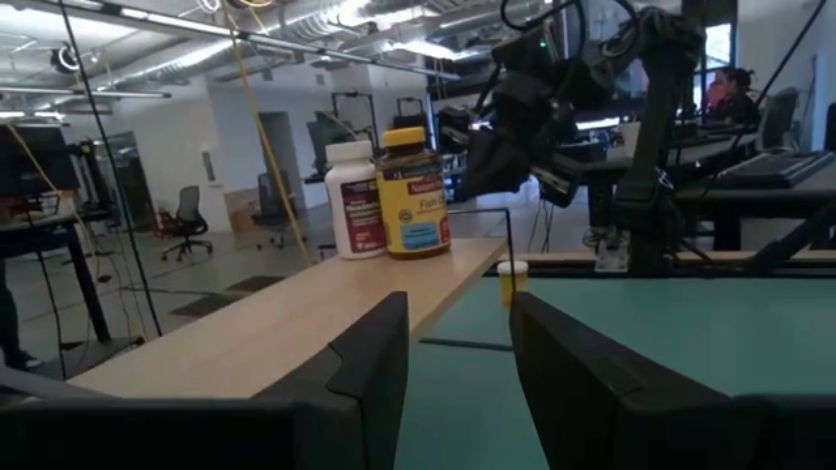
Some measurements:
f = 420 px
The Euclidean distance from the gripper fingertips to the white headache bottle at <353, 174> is 377 mm.
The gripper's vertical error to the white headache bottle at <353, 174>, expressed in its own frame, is 37 mm down.
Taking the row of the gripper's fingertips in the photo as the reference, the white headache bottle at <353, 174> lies above it.
